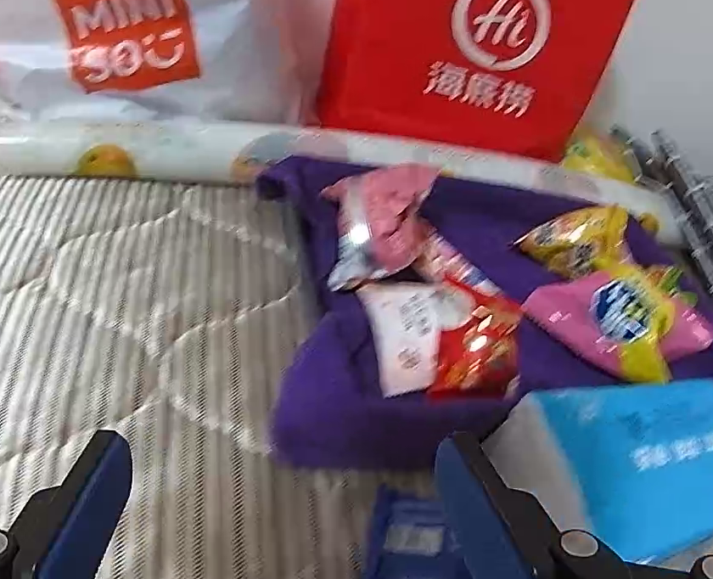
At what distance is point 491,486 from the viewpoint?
0.093 metres

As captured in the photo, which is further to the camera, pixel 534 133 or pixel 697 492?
pixel 534 133

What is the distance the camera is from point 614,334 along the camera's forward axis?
287 mm

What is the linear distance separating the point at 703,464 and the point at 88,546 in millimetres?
249

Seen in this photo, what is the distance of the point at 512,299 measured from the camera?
34.5 centimetres

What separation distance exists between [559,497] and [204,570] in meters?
0.140

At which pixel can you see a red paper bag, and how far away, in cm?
(472,3), 36.1 cm

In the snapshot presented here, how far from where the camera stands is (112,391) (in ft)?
0.722

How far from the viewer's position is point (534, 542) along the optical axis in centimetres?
7.6

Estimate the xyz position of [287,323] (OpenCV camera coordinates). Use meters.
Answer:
(-0.038, 0.018, 0.284)

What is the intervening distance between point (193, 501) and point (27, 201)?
241mm

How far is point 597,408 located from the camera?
0.681 feet

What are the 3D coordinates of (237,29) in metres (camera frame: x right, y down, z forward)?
(-0.075, -0.175, 0.312)

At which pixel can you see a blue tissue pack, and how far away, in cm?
[654,462], 19.1 cm

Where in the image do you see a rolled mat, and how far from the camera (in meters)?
(141, 152), 0.322 meters

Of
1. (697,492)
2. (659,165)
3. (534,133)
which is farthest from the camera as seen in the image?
(659,165)

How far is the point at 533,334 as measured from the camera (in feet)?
1.054

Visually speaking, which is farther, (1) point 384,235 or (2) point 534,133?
(2) point 534,133

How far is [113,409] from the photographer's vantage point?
21.4 centimetres

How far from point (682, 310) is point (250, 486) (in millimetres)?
286

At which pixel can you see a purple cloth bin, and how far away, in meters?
[328, 411], 0.206 meters

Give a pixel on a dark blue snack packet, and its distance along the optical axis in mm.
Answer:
[408,551], 187 mm
